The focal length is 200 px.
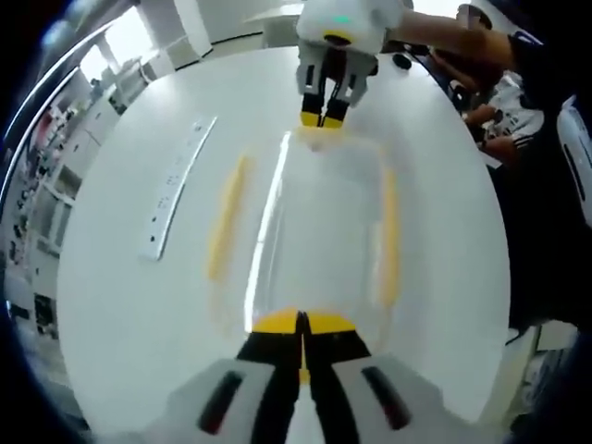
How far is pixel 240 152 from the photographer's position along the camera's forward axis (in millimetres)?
288

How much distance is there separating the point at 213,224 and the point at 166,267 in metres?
0.10

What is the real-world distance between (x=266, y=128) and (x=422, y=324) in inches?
14.67

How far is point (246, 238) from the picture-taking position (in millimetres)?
233

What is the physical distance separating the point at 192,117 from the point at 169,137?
0.07 m

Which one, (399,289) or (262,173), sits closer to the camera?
(399,289)

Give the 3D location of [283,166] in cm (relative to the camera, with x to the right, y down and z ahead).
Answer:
(-2.3, -7.8, 27.0)

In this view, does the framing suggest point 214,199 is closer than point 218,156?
Yes

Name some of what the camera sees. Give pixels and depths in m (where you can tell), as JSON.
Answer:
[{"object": "flat white power strip", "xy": [176, 190], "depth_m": 0.272}, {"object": "transparent lid", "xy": [324, 222]}, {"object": "round white desk", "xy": [120, 305]}]

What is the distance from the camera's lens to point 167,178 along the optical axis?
0.935 feet

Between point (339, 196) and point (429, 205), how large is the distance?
135mm

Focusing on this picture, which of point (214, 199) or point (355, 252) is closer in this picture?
point (355, 252)

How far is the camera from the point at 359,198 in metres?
0.24

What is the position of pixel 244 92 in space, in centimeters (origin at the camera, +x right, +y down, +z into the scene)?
(-12.5, -29.3, 36.4)

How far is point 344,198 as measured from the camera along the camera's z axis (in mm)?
244

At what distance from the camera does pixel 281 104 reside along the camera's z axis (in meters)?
0.33

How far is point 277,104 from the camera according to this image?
331 millimetres

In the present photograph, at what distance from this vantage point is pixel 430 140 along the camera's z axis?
279mm
